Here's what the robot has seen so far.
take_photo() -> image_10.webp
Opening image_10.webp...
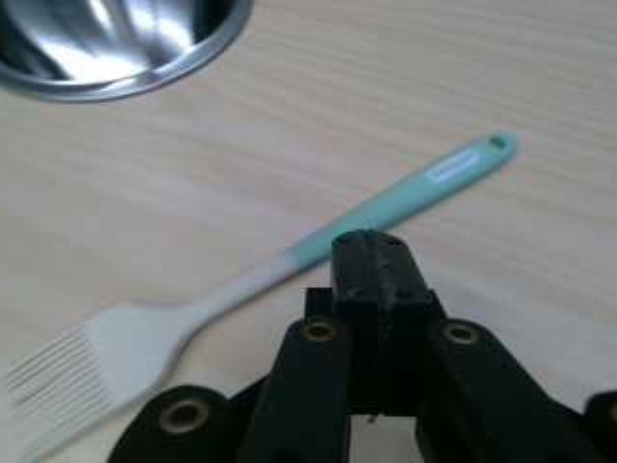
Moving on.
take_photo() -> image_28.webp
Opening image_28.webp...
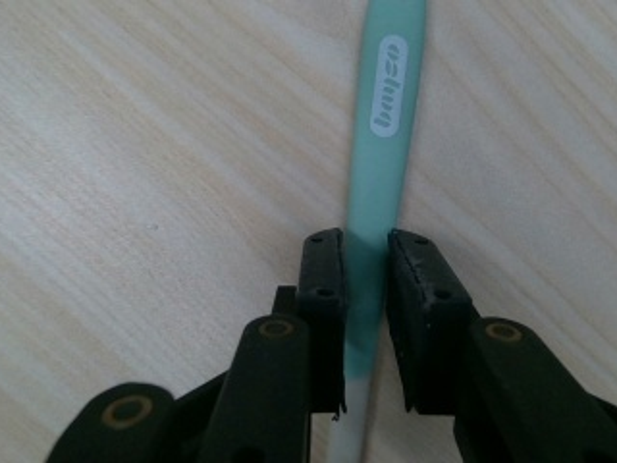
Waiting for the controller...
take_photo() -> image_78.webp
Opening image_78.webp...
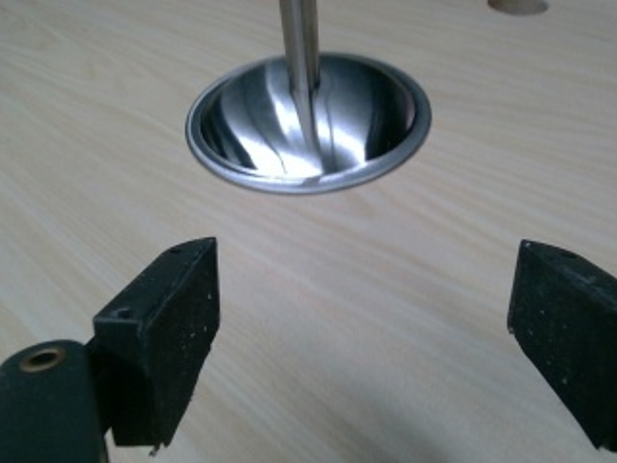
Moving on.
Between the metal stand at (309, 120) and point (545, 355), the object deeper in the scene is the metal stand at (309, 120).
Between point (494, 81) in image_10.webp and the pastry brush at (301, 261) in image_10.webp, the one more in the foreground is the pastry brush at (301, 261) in image_10.webp.
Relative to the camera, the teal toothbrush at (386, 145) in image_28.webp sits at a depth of 0.109 m.
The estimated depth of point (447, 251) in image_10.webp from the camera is 0.154 m.
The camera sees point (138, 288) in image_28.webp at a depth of 0.115 m.
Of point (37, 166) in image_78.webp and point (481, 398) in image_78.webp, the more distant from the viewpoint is point (37, 166) in image_78.webp.
